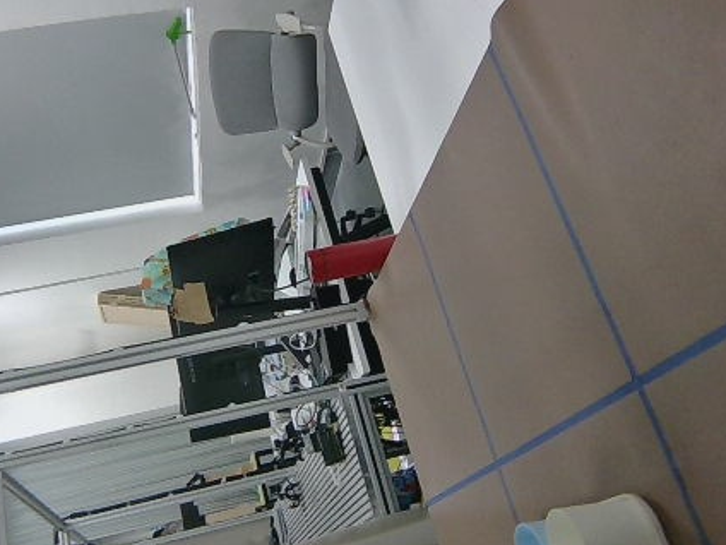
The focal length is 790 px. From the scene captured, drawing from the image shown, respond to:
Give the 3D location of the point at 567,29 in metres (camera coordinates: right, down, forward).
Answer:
(0.192, -0.228, 0.751)

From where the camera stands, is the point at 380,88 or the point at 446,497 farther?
the point at 380,88

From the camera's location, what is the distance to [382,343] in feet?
5.17

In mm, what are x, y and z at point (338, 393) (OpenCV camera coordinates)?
(-69, 329, 2182)

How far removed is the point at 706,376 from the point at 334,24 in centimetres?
135.9

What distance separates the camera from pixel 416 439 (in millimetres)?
1477

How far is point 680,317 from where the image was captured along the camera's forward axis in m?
0.69

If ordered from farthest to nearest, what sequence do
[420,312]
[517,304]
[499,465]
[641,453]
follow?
[420,312], [499,465], [517,304], [641,453]

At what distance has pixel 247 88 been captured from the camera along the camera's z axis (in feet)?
10.44

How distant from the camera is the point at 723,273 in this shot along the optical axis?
0.63m

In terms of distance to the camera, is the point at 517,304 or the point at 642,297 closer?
the point at 642,297

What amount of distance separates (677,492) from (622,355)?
128 mm

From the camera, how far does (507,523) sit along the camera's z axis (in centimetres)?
113.8

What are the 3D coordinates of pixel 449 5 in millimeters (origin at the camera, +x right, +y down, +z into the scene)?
(135, -416, 1229)

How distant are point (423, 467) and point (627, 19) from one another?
0.99 meters

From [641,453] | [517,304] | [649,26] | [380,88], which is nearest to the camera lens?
[649,26]

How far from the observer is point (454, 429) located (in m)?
1.27

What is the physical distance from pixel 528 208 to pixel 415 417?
65.9 cm

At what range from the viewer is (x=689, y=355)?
2.256ft

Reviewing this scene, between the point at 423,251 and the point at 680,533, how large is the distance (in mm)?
594

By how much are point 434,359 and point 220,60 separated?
2135mm

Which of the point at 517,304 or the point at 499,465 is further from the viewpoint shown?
the point at 499,465

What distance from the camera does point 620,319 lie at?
0.77 m
